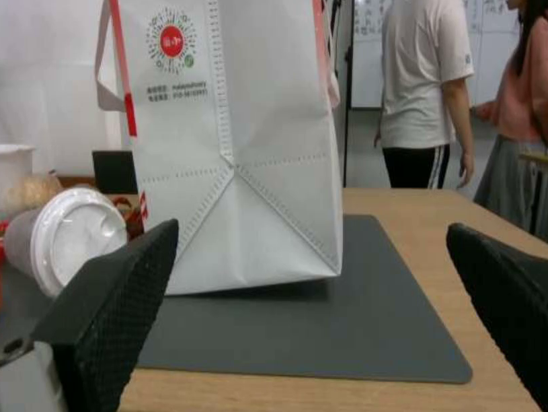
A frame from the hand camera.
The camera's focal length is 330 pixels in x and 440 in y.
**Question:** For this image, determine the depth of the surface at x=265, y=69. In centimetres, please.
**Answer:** 30.2 centimetres

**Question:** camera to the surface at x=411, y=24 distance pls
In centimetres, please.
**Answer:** 151.8 centimetres

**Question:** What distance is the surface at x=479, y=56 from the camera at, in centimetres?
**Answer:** 235.2 centimetres

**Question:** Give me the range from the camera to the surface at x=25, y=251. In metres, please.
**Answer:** 0.337 metres

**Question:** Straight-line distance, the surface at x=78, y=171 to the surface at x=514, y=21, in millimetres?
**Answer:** 2783 millimetres

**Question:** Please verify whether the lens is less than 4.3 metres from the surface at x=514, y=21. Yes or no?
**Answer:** yes

